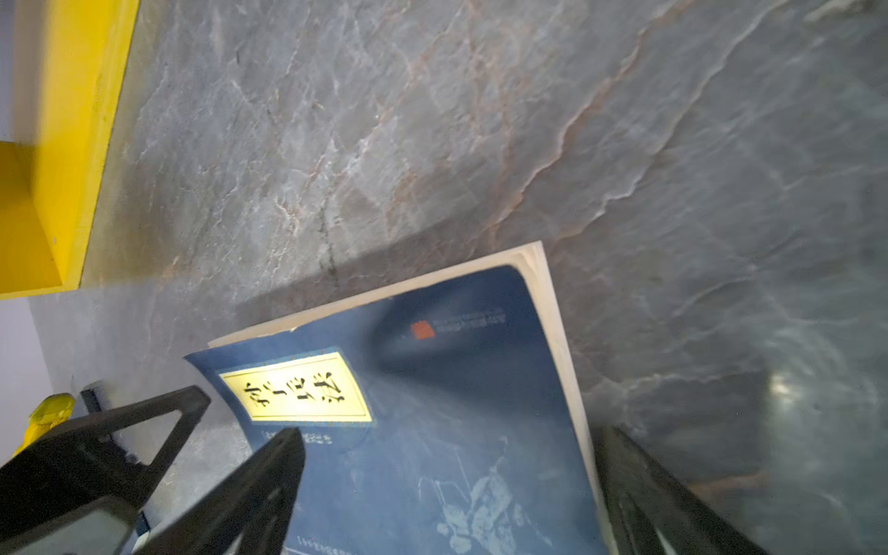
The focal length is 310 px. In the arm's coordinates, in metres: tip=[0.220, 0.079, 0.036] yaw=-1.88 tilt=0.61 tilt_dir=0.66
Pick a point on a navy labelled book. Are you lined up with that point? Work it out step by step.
Navy labelled book: pixel (421, 376)
Going straight down, the gripper lands at: (459, 427)
Error right in the image ≈ -0.013 m
Error up in the image ≈ 0.015 m
Image right, in the arm's axes = (cos(yaw), sin(yaw)) = (cos(-1.88), sin(-1.88)) = (-0.304, -0.953)
Image up, in the arm's axes = (-sin(yaw), cos(yaw)) = (0.953, -0.304)
Move = error right * image right + error up * image up = -0.013 * (-0.304, -0.953) + 0.015 * (0.953, -0.304) = (0.018, 0.008) m
Target = tip + move = (0.220, 0.079) + (0.018, 0.008) = (0.238, 0.087) m
Length of the move = sqrt(0.018^2 + 0.008^2) = 0.01970 m
Lined up (within 0.02 m)? 0.01970 < 0.02, so yes
